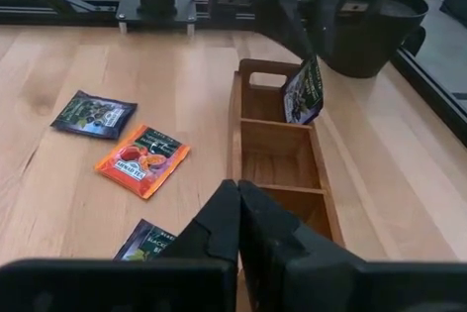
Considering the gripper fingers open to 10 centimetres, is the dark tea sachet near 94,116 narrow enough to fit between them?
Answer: yes
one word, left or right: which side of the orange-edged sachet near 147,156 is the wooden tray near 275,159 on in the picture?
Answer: right
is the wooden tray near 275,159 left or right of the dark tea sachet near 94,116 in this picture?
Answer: right
